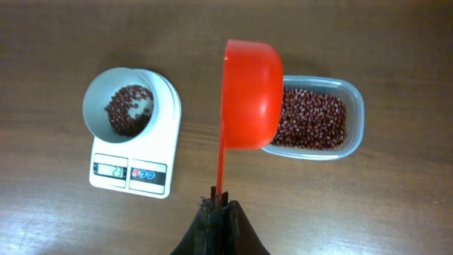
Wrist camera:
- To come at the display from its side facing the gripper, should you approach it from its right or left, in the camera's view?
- Right
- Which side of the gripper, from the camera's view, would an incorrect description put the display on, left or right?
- Right
